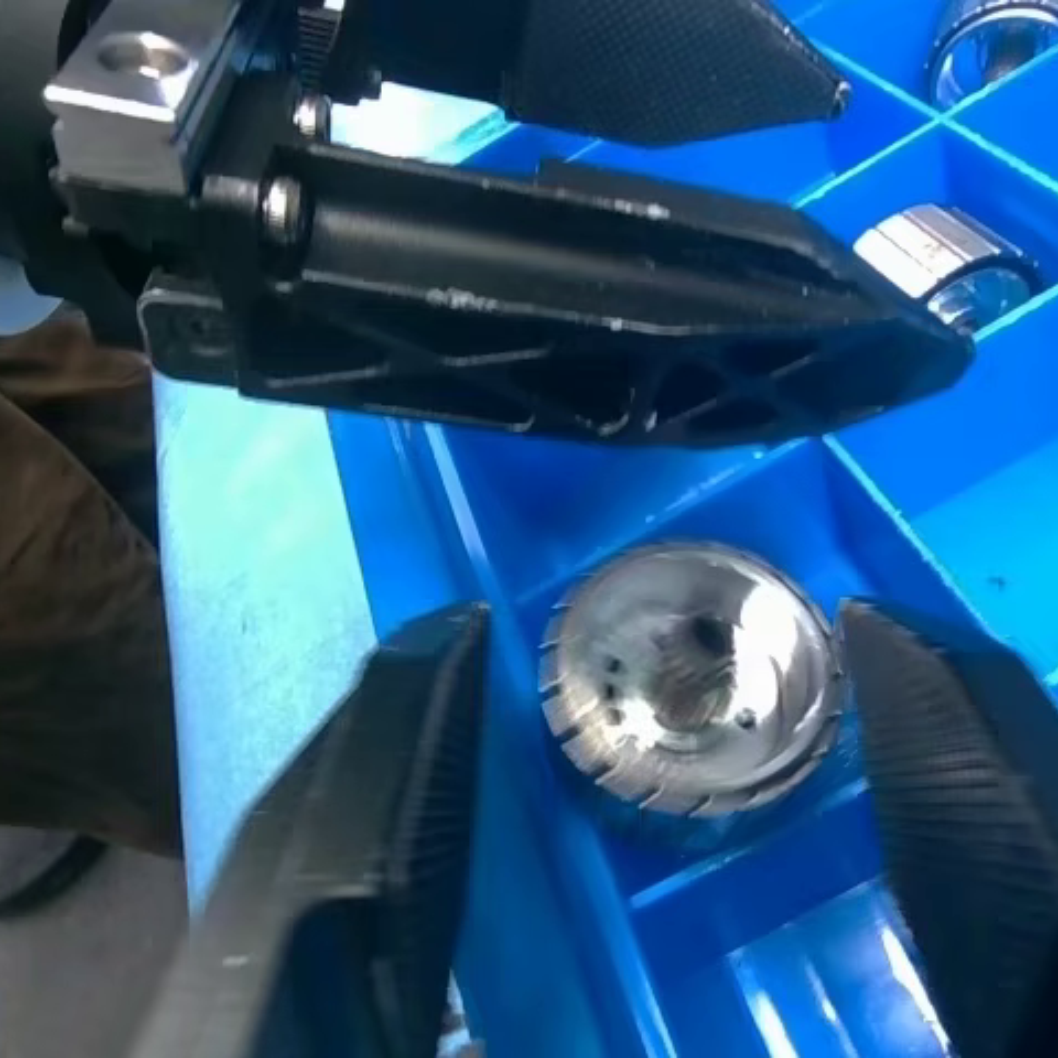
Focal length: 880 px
For the roller, the width is 1.6 in.
The z-distance from the camera to the roller is 4.7 in.
